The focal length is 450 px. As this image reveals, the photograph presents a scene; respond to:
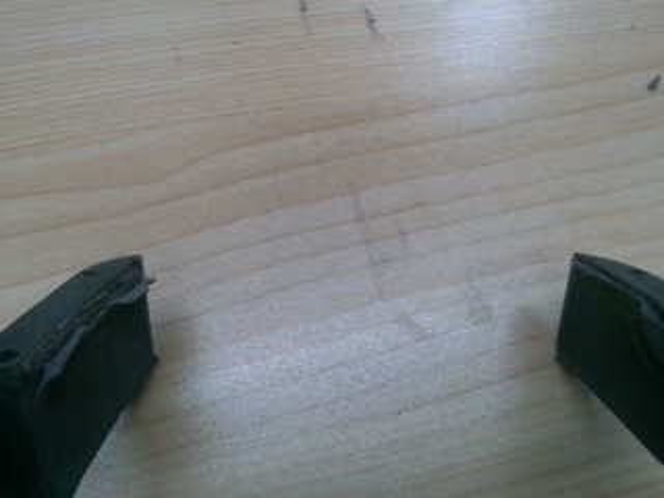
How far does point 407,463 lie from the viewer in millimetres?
95

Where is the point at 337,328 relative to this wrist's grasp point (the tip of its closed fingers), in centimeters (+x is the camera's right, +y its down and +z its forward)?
(-0.3, 1.2, -0.8)

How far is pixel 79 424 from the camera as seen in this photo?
0.06 m

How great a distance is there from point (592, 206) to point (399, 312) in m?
0.06

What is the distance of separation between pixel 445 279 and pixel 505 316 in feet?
0.05

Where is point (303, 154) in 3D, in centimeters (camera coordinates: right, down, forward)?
(-0.8, -2.6, 12.3)

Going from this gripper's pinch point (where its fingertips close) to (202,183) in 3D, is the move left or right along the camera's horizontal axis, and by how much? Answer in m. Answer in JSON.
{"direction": "left", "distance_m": 0.038}

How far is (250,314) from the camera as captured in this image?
0.344 ft

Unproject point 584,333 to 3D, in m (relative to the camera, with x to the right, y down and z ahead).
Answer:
(0.046, 0.015, 0.085)

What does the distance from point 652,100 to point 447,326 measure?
0.10 m

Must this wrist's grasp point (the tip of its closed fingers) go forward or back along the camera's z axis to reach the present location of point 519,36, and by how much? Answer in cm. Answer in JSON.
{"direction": "forward", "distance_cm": 3.4}

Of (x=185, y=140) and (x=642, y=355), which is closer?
(x=642, y=355)

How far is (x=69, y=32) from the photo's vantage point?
14.1 cm

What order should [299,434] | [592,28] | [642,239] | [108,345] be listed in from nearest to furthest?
[108,345] → [299,434] → [642,239] → [592,28]

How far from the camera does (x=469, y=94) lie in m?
0.14

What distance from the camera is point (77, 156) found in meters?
0.12

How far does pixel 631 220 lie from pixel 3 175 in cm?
16.6

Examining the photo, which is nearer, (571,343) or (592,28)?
(571,343)

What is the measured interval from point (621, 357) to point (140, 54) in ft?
0.48

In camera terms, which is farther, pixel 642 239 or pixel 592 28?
pixel 592 28

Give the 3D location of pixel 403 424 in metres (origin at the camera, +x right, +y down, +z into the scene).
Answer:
(0.015, 0.038, 0.098)

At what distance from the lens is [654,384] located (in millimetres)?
71

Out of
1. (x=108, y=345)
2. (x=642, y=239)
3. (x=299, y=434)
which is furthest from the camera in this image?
(x=642, y=239)

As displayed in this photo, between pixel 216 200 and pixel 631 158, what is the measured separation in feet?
0.37

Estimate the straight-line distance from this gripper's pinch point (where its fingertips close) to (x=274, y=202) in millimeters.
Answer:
27

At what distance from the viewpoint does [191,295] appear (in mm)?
105

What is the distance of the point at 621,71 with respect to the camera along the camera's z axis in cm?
14.2
